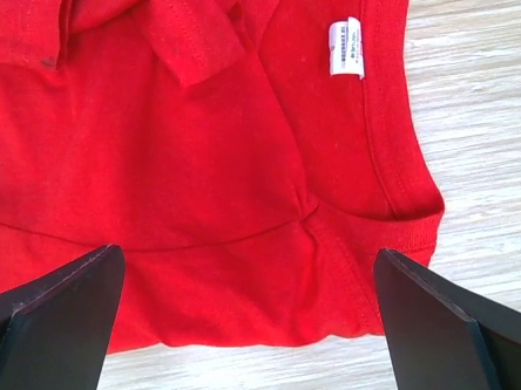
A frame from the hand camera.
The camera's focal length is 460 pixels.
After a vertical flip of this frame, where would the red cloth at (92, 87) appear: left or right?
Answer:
left
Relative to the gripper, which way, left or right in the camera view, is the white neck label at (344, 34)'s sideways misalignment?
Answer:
right
